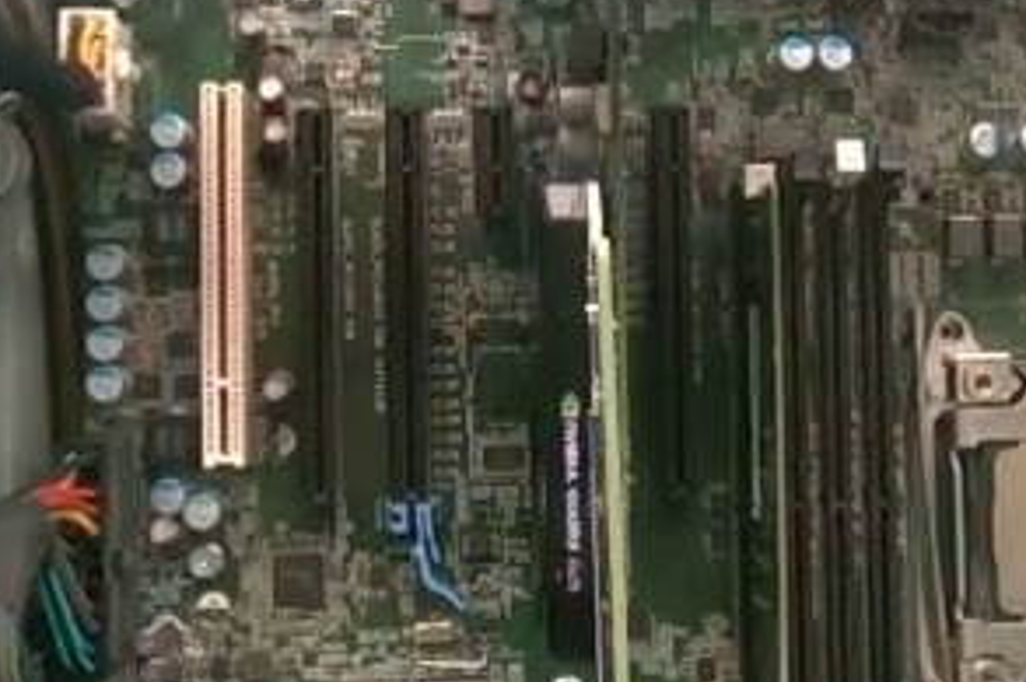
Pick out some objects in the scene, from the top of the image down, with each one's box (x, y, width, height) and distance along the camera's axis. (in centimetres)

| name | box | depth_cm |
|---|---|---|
| black cable | [14, 101, 70, 340] | 29.9 |
| colored wire bundle | [35, 469, 70, 210] | 28.0 |

